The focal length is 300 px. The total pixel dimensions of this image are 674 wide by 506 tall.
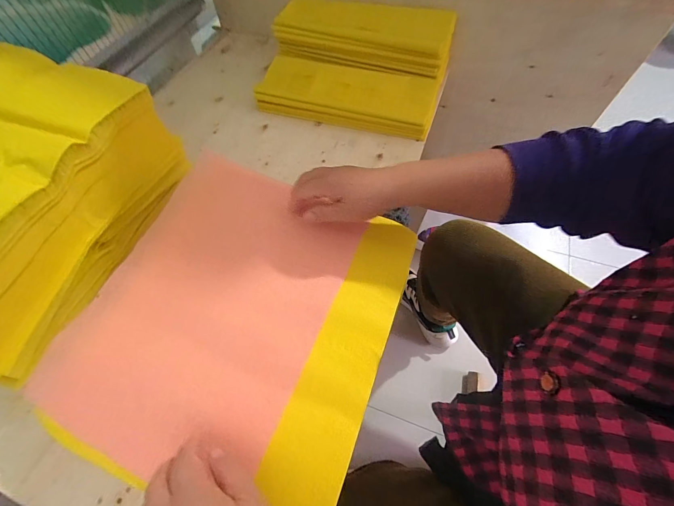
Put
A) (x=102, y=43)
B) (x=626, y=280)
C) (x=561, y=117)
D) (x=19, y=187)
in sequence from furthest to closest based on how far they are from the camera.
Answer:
1. (x=561, y=117)
2. (x=102, y=43)
3. (x=19, y=187)
4. (x=626, y=280)

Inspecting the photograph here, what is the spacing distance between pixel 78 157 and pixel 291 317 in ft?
0.966

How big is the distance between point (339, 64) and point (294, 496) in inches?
28.82

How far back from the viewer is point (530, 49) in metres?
0.645

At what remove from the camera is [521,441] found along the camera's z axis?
0.212 metres

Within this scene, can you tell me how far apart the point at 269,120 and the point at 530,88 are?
0.606 meters

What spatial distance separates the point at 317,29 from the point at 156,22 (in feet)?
1.348

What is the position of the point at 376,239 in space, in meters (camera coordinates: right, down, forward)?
(0.050, -0.017, 0.379)

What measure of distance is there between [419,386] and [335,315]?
21.59 inches

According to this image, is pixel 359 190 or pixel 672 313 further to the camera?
pixel 359 190

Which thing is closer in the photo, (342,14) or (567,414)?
(567,414)

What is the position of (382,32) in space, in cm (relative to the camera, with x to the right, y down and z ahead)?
(9.0, -44.1, 60.1)

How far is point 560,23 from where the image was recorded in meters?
0.596

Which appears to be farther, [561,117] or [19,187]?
[561,117]

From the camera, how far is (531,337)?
0.386 m

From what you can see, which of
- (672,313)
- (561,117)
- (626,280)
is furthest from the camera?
(561,117)

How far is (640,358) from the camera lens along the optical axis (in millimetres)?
191

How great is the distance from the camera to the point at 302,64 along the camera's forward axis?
2.152 ft

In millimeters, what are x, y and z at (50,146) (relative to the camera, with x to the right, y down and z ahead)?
(-304, -113, 318)

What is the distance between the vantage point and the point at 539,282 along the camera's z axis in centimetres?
40.2

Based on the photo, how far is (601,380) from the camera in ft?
0.617

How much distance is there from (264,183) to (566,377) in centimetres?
38.5

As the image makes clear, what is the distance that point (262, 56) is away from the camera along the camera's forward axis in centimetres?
76.0
